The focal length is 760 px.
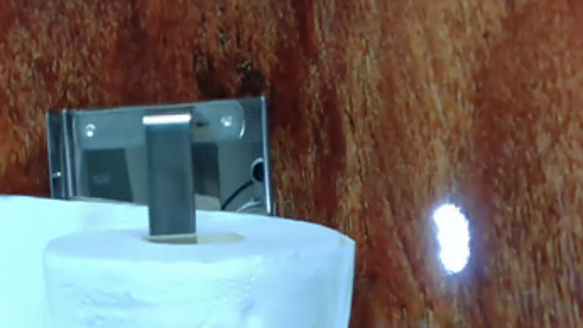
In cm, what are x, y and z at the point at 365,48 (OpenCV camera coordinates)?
(3.5, -5.5, 37.1)

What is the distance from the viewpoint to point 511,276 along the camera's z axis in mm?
375

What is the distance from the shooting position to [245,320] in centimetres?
21.8

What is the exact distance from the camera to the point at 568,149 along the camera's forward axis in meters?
0.379

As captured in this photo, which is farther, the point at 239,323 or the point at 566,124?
the point at 566,124

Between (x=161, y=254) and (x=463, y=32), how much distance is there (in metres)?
0.210

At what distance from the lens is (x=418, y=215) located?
0.372 metres

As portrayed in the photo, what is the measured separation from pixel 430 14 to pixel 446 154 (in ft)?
0.219

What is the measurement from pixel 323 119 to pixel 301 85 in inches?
0.76

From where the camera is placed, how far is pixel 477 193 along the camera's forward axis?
37.4 cm

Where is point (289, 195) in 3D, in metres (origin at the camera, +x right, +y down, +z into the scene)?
(-0.001, 0.015, 0.366)

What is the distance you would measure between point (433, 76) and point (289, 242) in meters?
0.163

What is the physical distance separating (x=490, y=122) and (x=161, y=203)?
171 millimetres

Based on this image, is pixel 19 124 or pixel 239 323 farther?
pixel 19 124

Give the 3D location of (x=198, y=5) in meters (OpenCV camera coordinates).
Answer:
(-0.044, -0.075, 0.364)

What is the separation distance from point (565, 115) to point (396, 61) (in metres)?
0.083

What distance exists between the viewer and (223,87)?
1.196 feet

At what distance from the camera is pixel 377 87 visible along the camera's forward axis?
1.216 feet

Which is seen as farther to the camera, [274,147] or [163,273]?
[274,147]

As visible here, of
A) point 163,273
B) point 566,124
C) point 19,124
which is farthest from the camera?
point 566,124

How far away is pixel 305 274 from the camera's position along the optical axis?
228 mm

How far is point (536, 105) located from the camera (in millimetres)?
378

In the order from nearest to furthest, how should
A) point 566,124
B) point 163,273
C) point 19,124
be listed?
point 163,273 < point 19,124 < point 566,124
